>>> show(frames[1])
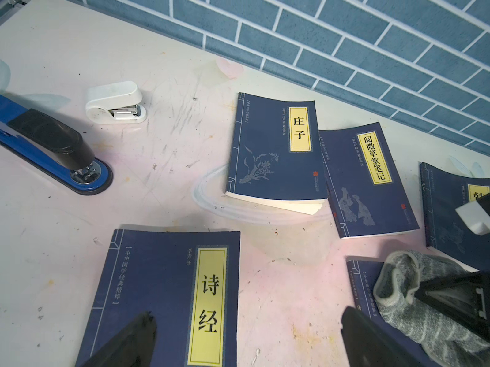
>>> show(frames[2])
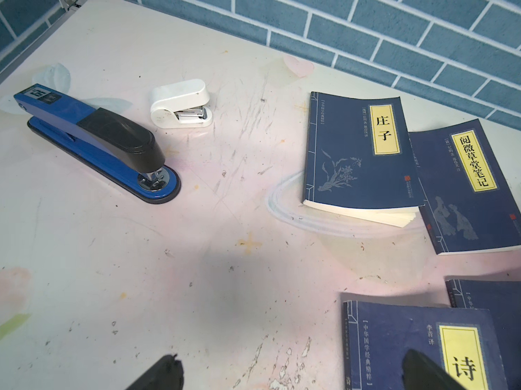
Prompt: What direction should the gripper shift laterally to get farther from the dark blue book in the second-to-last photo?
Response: right

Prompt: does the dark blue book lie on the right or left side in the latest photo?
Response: right

